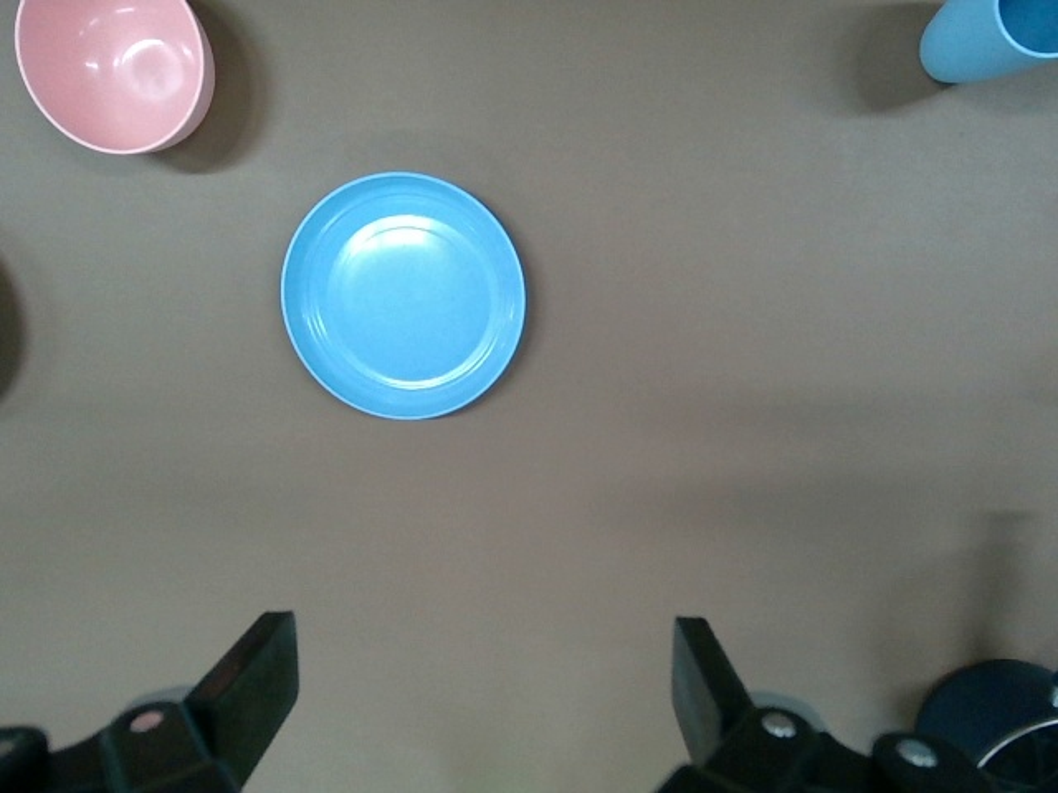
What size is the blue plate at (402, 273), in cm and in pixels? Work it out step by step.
Actual size ≈ 19.6 cm
Opposite edges: (403, 174), (403, 418)
Size in pixels = 418 - 174 = 244 px
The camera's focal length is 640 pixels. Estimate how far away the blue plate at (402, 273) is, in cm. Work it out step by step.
Distance from the camera = focal length * actual size / size in pixels = 640 * 19.6 / 244 = 51.4 cm
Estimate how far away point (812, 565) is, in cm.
57.1
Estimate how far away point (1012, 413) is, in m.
0.536
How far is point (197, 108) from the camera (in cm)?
46.7
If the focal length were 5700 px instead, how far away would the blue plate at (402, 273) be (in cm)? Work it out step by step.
Distance from the camera = focal length * actual size / size in pixels = 5700 * 19.6 / 244 = 457.9 cm
